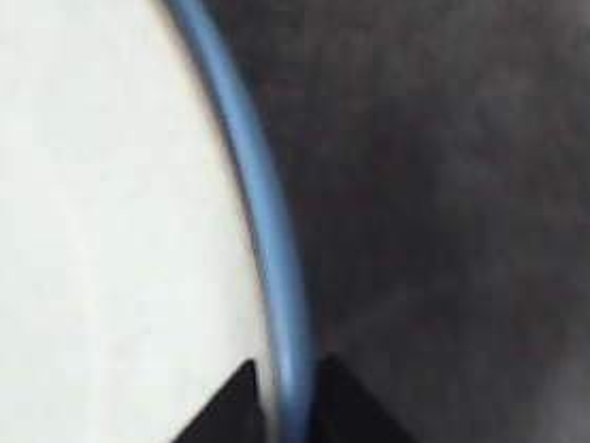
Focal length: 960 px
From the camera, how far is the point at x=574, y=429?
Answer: approx. 164 millimeters
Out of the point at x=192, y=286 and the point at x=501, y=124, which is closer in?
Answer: the point at x=192, y=286
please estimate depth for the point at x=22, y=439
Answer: approx. 158 millimeters
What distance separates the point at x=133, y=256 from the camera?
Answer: approx. 147 millimeters
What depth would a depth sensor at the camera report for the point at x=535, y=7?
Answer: approx. 175 millimeters
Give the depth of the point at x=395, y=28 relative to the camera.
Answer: approx. 187 millimeters
